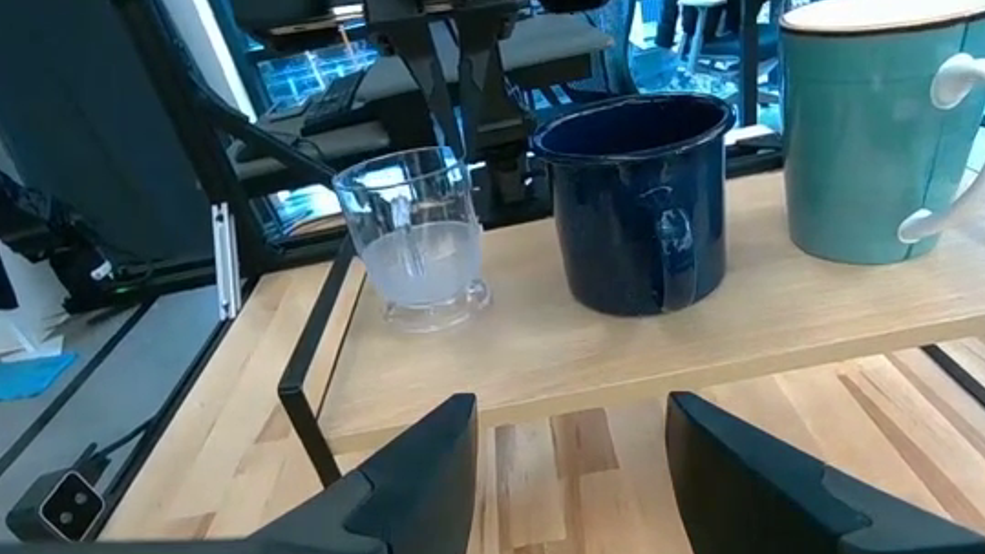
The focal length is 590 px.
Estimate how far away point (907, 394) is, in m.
0.427
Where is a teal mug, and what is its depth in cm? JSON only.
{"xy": [896, 68], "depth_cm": 25.0}
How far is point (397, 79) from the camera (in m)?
1.118
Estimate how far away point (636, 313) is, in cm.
31.0
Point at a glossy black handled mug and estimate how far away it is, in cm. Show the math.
Location: (624, 238)
Edges: (554, 205), (722, 205)
Span in pixels = 722 - 554 = 168 px
Physical span: about 8.2 cm
Depth = focal length * physical span / span in pixels = 590 * 8.2 / 168 = 28.8 cm
